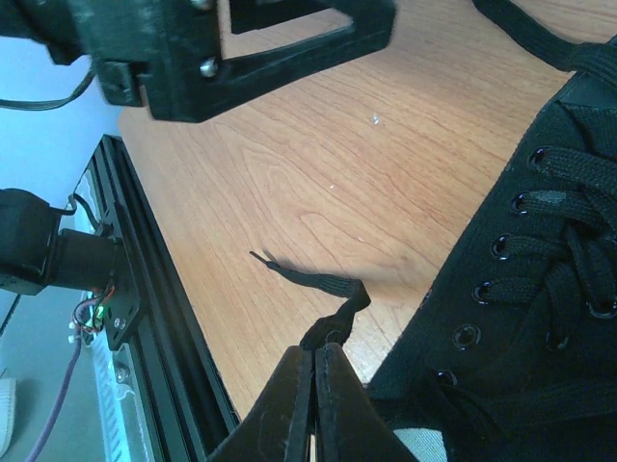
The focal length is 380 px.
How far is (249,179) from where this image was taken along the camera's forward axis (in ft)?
1.020

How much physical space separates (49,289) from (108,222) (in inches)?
8.91

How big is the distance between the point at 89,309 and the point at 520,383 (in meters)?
0.465

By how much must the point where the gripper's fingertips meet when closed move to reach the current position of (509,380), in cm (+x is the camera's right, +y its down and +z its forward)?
(5.5, 0.8, 0.8)

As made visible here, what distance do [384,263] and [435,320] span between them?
0.255 ft

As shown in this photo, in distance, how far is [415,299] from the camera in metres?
0.188

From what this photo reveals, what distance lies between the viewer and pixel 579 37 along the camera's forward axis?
169 mm

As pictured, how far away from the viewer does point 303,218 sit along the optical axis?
0.257 m

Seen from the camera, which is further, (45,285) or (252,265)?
(45,285)

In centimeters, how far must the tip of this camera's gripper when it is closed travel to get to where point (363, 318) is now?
11.4

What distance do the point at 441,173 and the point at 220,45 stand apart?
12.5 centimetres

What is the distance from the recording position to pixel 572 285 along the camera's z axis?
10.5 cm

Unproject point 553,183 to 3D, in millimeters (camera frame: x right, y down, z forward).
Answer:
(78, -15, 119)

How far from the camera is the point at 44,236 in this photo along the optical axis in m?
0.356

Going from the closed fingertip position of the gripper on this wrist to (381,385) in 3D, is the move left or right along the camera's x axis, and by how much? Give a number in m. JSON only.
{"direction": "right", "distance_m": 0.023}

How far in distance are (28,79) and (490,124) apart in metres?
0.638

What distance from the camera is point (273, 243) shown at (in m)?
0.270

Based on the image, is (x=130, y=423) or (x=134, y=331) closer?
(x=130, y=423)

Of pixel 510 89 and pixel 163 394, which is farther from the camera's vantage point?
pixel 163 394

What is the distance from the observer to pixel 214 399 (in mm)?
286

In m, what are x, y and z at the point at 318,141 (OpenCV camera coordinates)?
(0.007, -0.063, 0.267)

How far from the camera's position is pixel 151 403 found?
321 millimetres

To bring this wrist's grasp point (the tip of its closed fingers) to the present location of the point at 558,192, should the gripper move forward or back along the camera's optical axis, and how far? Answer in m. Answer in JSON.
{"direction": "forward", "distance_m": 0.019}

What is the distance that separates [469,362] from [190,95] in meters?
0.124

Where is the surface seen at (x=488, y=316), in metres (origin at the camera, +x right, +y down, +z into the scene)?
(0.055, 0.026, 0.115)

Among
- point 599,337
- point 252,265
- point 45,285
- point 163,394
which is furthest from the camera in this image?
point 45,285

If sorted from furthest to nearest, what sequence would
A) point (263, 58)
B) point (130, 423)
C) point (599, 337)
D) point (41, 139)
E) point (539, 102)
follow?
point (41, 139), point (130, 423), point (539, 102), point (263, 58), point (599, 337)
